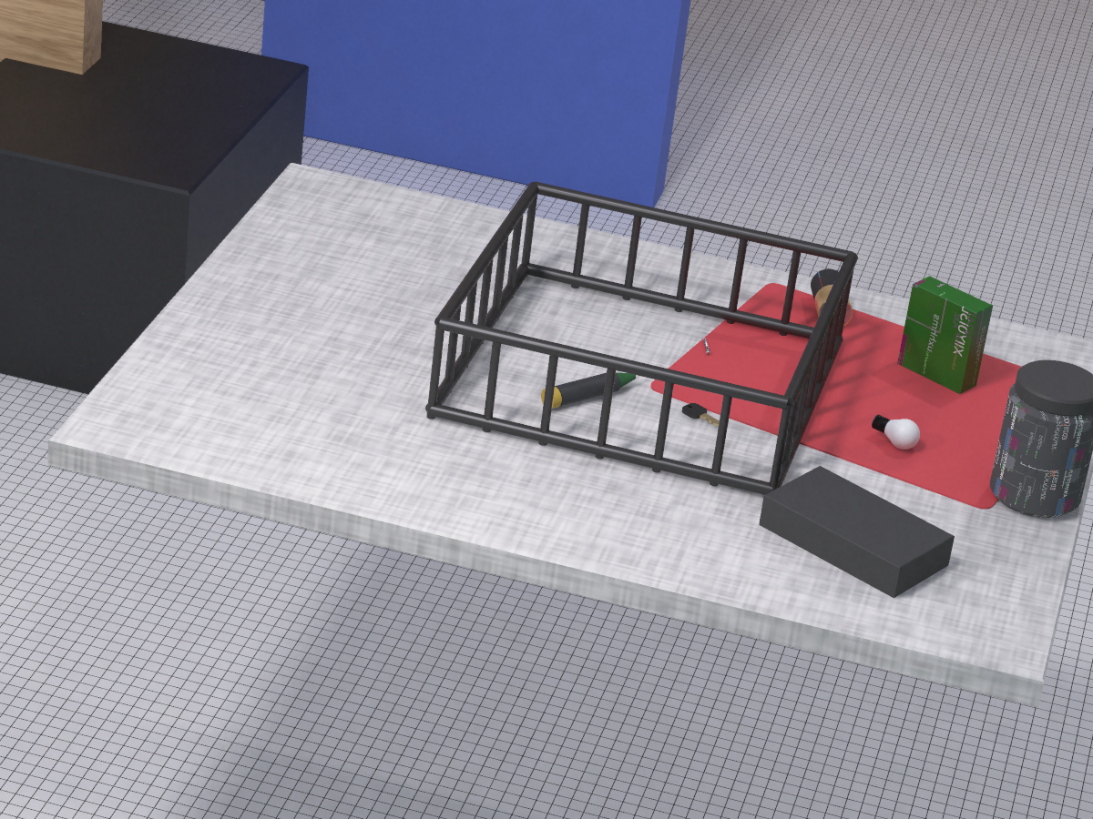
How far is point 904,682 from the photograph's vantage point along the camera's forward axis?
3.525 m

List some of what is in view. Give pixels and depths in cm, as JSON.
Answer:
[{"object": "bulb", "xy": [898, 431], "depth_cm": 266.0}, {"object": "key", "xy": [699, 413], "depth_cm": 268.4}]

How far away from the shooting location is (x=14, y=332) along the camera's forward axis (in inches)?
152.43

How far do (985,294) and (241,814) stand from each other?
1.691 metres

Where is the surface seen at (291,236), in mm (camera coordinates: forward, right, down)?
(2908, -247, -168)

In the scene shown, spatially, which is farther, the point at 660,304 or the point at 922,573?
the point at 660,304

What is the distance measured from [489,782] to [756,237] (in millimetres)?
780

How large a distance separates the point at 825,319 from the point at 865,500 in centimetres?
20.2

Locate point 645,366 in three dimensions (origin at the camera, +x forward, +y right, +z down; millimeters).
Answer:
(2550, 84, -37)

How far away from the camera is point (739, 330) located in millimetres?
2837

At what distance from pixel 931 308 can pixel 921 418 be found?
10.8cm

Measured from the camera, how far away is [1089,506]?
3.925m

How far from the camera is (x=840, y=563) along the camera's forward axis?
8.174 ft

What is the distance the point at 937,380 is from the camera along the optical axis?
278.8cm

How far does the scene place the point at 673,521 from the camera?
253.0cm

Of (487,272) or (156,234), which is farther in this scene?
(156,234)

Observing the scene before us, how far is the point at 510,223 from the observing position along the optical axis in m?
2.758

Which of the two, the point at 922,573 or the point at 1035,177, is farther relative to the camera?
the point at 1035,177
